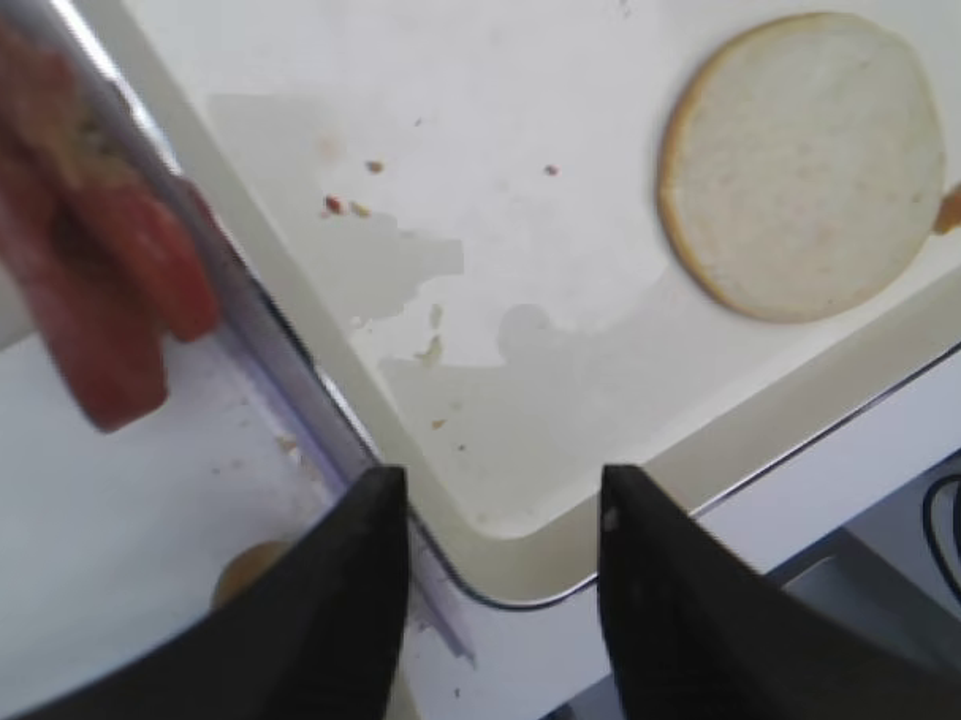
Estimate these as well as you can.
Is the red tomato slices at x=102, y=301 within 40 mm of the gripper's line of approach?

no

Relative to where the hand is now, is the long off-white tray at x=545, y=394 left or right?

right

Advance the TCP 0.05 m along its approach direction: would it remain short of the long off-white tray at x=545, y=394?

yes

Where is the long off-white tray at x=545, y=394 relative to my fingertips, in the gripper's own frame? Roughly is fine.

right: 0.01 m; down: 0.03 m; forward: 0.12 m

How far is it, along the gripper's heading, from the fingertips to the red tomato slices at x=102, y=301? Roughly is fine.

~0.05 m

